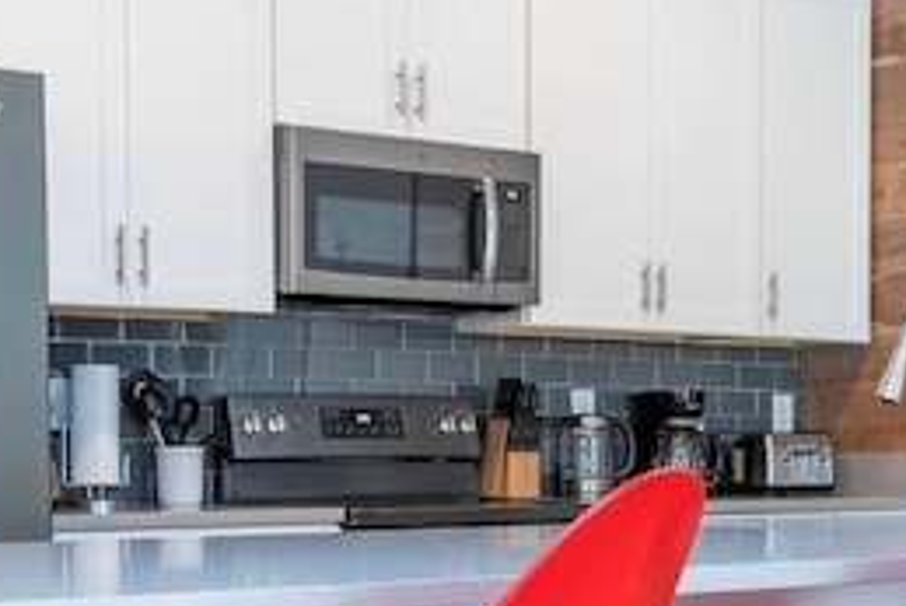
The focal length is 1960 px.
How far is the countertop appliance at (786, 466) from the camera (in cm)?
562.9
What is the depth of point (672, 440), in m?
5.520
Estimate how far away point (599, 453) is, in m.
5.316
